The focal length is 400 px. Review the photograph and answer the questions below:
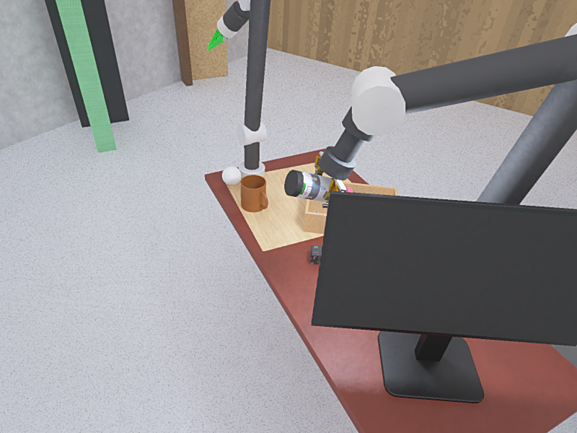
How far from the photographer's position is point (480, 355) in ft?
3.184

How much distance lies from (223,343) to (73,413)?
57.7cm

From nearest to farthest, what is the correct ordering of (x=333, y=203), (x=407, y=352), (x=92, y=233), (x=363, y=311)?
(x=333, y=203) → (x=363, y=311) → (x=407, y=352) → (x=92, y=233)

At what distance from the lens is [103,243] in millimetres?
2105

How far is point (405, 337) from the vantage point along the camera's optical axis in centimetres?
98.8

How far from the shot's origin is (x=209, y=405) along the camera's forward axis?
1.476 m

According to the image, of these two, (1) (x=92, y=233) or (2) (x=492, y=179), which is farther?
(1) (x=92, y=233)

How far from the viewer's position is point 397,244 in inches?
27.82

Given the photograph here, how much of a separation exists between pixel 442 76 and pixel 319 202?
748mm

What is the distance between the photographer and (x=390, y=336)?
98.7 centimetres

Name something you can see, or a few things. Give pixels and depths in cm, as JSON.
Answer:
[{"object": "ball", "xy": [231, 175], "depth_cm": 142.4}, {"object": "mug", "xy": [253, 196], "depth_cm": 131.1}, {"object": "monitor", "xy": [446, 283], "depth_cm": 76.1}, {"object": "bottle", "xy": [307, 185], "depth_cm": 85.2}]

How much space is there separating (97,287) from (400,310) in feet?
5.068

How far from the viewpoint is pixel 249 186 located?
138.1cm

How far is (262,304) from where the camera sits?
184.7 cm

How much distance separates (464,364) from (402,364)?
0.147 meters

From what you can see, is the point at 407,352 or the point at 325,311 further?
the point at 407,352

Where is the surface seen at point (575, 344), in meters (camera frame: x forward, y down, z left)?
(0.857, 0.273, -0.610)

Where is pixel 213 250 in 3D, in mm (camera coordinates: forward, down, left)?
(2109, 176, 395)
